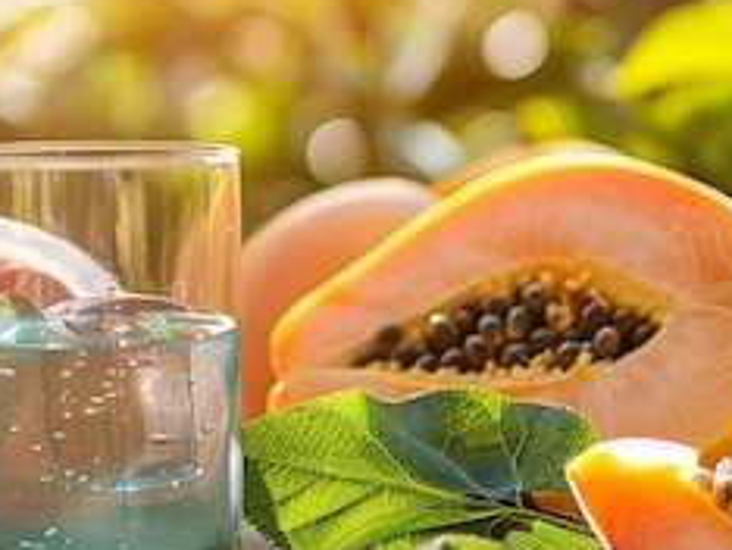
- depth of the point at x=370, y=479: 77 centimeters.
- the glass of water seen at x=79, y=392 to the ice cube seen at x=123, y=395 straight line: 1 centimeter.
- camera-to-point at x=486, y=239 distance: 86 centimeters.
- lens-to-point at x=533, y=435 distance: 77 centimeters.
